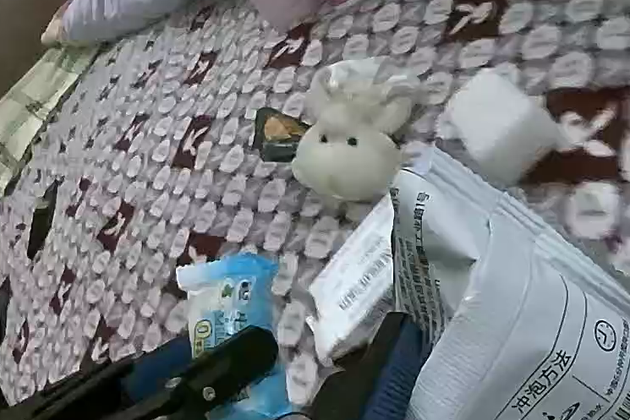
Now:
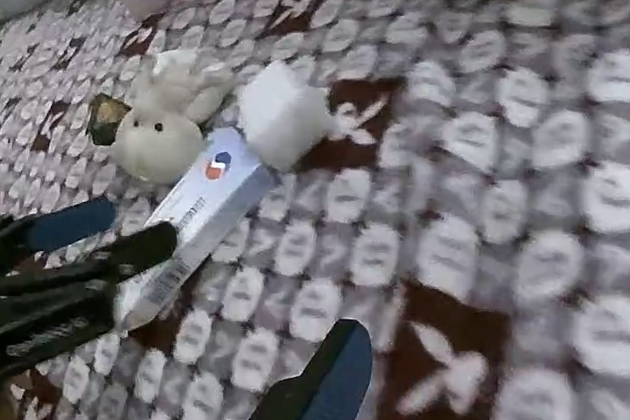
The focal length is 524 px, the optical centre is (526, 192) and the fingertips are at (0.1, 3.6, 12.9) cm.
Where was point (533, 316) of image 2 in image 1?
out of view
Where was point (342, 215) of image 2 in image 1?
[592, 231]
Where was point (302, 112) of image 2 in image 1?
[531, 124]
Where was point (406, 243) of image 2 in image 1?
out of view
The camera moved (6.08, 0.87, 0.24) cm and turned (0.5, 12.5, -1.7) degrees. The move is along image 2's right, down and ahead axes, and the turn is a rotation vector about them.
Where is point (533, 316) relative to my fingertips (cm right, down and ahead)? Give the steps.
In image 1: out of view, so can't triangulate
Depth by eye ≈ 17.6 cm
Right of the camera = (x - centre x) × depth / focal length = (533 - 526) × 17.6 / 524 = 0.2 cm
Down from the camera = (y - centre y) × depth / focal length = (316 - 192) × 17.6 / 524 = 4.2 cm
Offset = (right, down, depth) - fingertips = (0.2, 4.2, 17.6) - (0.1, 3.6, 12.9) = (0.1, 0.6, 4.7) cm
Between the fingers? no
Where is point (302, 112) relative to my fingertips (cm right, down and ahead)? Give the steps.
In image 1: (531, 124)
Lens distortion: too large to triangulate
Depth by eye ≈ 23.6 cm
Right of the camera ≈ -10.9 cm
Down from the camera ≈ -3.9 cm
Offset = (right, down, depth) - fingertips = (-10.9, -3.9, 23.6) - (0.1, 3.6, 12.9) = (-11.0, -7.5, 10.7) cm
Between the fingers? no
